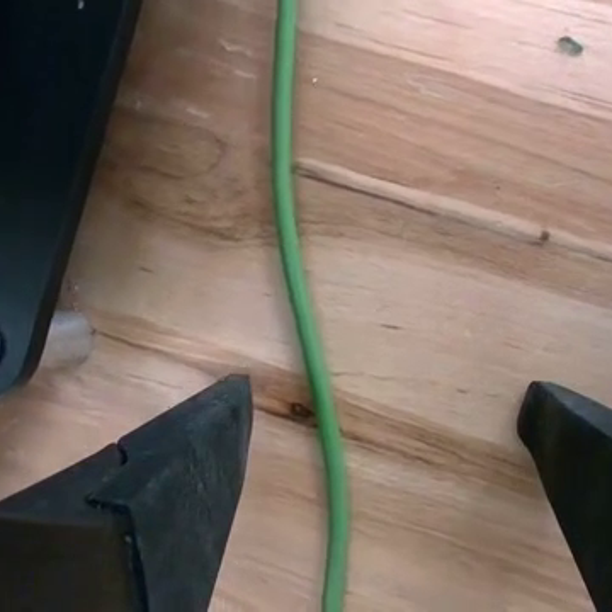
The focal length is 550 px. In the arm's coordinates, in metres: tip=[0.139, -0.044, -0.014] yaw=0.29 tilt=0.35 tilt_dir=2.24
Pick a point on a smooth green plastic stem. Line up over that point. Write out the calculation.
Smooth green plastic stem: at (310, 323)
Where the gripper would land: (401, 406)
Gap right in the picture ≈ -0.018 m
Gap up in the picture ≈ 0.017 m
Picture right, in the arm's axes = (cos(yaw), sin(yaw)) = (cos(0.29), sin(0.29)) = (0.958, 0.286)
Picture up, in the arm's axes = (-sin(yaw), cos(yaw)) = (-0.286, 0.958)
Move = gap right × picture right + gap up × picture up = -0.018 × (0.958, 0.286) + 0.017 × (-0.286, 0.958) = (-0.022, 0.011) m
Target = tip + move = (0.139, -0.044) + (-0.022, 0.011) = (0.117, -0.033) m
Length of the move = √((-0.022)² + 0.011²) = 0.025 m
Lined up to begin with (within 0.02 m)? 0.025 ≥ 0.02, so no
